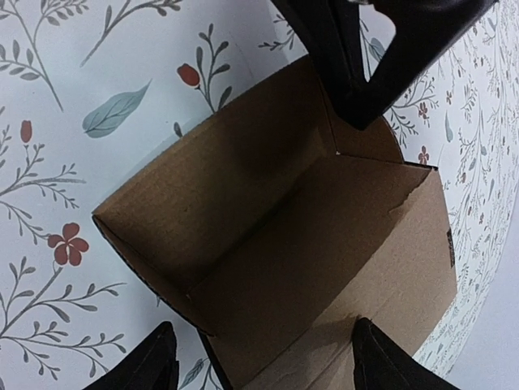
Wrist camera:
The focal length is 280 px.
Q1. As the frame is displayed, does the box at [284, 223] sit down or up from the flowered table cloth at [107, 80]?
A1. down

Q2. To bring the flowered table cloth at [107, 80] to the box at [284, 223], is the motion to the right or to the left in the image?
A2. right

